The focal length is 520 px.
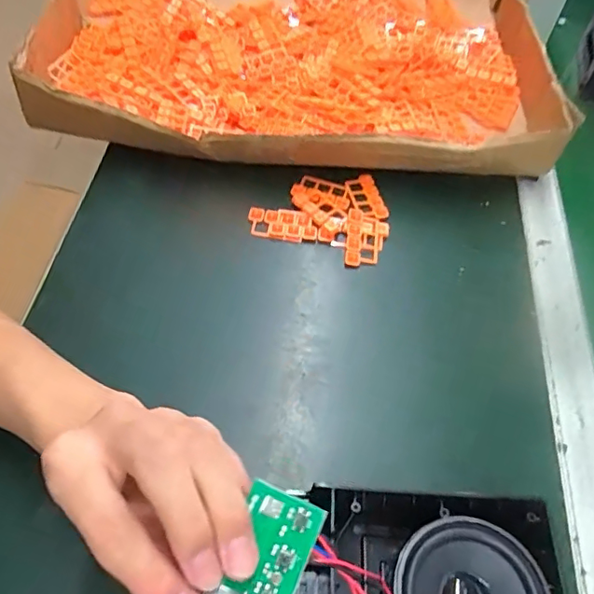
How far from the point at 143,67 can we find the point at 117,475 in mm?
460

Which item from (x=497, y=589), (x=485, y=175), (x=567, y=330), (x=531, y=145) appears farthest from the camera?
(x=485, y=175)

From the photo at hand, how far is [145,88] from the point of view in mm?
515

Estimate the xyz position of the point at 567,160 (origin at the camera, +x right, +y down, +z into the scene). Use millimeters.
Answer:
(361, -180, 707)

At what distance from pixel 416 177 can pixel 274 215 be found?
0.147 metres

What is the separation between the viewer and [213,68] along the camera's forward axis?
559mm

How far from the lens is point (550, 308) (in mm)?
427

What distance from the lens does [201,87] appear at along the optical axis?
532 millimetres

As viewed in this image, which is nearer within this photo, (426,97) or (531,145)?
(531,145)

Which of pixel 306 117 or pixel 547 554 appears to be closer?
pixel 547 554

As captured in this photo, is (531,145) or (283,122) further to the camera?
(283,122)

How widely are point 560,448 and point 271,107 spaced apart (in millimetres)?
393

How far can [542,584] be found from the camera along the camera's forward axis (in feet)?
0.807

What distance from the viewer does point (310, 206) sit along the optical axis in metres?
0.469

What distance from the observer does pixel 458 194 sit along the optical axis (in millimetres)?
504

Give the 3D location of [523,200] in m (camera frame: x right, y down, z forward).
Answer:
(0.218, -0.091, 0.506)

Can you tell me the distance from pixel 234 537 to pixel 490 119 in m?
0.505

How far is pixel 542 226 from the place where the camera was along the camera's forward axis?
0.489 meters

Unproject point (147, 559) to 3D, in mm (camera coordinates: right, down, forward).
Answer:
(-50, 89, 170)

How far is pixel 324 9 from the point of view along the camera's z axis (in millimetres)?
643

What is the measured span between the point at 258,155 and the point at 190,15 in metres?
0.225

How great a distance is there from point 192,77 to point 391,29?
246 mm

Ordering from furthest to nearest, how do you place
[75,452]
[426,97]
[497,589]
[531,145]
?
[426,97] → [531,145] → [497,589] → [75,452]
